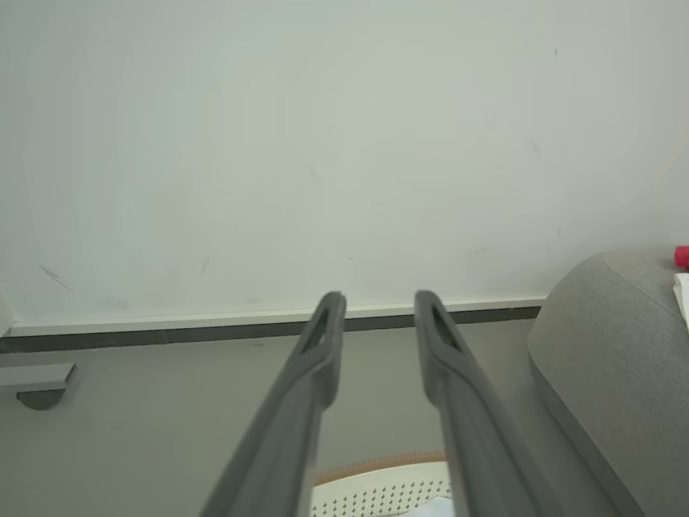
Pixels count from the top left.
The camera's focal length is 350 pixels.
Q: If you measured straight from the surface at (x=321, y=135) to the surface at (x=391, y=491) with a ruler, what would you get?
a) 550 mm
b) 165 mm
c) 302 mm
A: a) 550 mm
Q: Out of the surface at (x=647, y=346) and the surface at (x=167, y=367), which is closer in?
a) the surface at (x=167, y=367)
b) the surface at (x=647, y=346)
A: b) the surface at (x=647, y=346)
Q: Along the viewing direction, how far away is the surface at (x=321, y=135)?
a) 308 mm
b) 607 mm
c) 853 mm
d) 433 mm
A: b) 607 mm
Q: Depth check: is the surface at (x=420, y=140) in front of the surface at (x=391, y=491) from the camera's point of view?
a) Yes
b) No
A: b) No
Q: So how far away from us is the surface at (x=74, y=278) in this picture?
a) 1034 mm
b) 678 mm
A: b) 678 mm
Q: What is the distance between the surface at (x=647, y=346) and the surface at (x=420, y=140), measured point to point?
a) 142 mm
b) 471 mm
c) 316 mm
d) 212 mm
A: b) 471 mm
